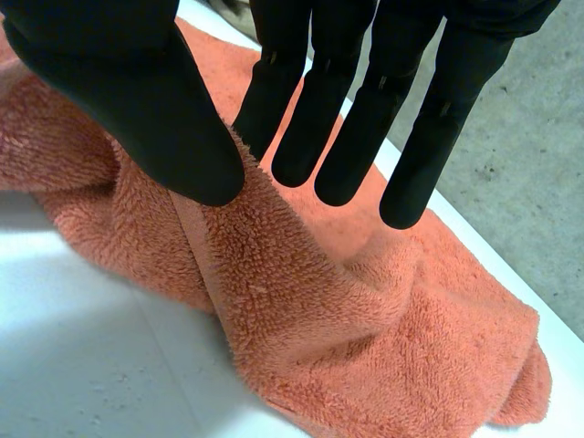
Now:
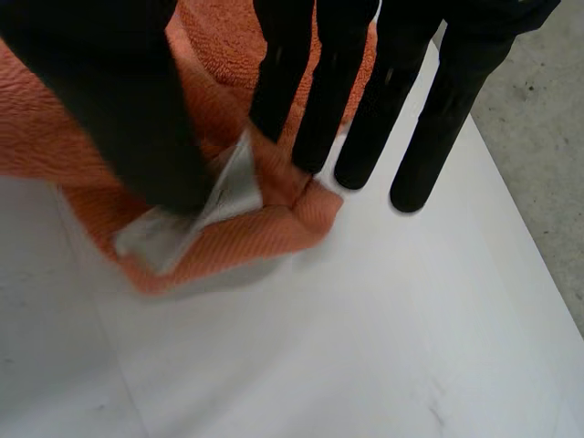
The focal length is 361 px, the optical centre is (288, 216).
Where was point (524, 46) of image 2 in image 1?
[472, 138]
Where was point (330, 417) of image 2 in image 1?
out of view
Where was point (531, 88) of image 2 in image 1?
[491, 169]
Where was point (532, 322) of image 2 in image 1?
out of view
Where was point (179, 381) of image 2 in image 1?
out of view
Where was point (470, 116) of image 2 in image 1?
[447, 202]
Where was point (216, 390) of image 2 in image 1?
out of view
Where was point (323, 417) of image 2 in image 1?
out of view
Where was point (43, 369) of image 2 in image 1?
out of view
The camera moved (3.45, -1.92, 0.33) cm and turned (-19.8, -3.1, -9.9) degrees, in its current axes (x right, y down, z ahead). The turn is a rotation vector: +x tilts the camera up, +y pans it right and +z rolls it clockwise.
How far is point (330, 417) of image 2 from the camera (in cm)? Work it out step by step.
In image 1: out of view, so can't triangulate
Depth by eye ≈ 17.5 cm
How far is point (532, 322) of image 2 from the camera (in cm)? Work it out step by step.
In image 1: out of view, so can't triangulate
Depth by eye ≈ 38.0 cm
